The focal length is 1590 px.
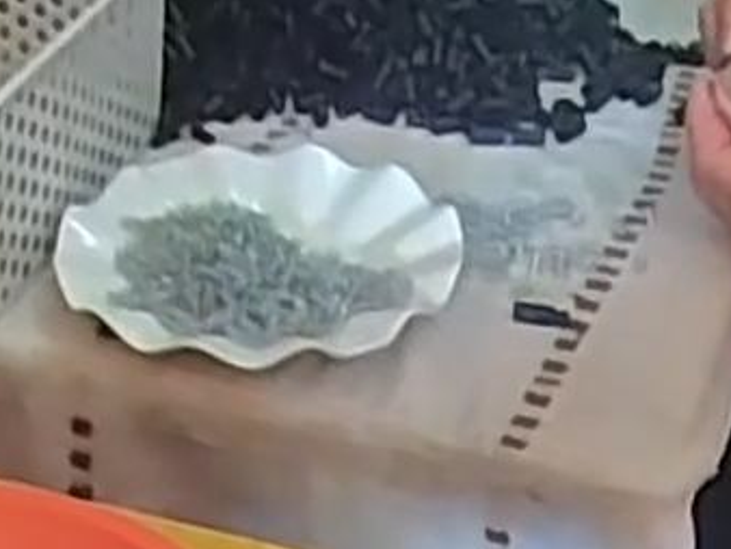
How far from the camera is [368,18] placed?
94.1cm

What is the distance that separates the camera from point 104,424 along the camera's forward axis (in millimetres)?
695

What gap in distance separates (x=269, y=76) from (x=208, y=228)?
18.3cm

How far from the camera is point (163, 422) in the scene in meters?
0.684

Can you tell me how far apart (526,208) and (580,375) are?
6.03 inches

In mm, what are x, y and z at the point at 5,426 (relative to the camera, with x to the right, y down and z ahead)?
(-165, 70, 717)

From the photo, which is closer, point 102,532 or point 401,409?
point 102,532

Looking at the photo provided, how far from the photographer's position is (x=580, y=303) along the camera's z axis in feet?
2.394

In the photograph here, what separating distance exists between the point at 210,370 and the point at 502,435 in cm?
12.5

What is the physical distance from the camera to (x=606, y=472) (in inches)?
24.63

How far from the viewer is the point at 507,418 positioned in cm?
65.2

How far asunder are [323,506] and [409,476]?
46 millimetres

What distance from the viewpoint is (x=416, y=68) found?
0.915 meters

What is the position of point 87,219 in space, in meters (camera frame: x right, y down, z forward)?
(-0.134, -0.027, 0.762)

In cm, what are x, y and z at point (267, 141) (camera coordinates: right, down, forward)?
(-5.4, -7.3, 87.9)

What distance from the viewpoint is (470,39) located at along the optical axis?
0.940 metres

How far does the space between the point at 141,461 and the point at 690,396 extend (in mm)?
238

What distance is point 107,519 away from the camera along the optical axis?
1.662 feet

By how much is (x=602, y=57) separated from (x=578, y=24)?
0.040m

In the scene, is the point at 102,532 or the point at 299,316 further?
the point at 299,316
